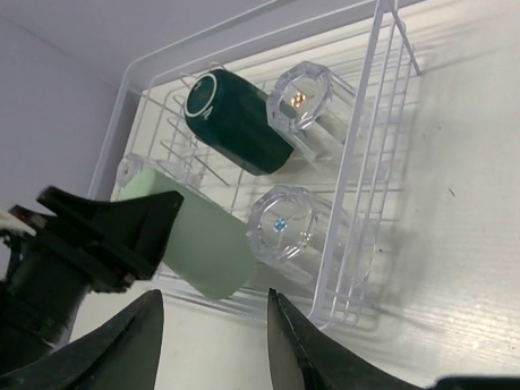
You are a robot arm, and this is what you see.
If the camera had to face the dish rack at pixel (369, 51) squarely, which way would it rotate, left or right?
right
If the goal is to get the dish rack at pixel (369, 51) farther from the photo's vertical midline, should I tap its left or right side?
left
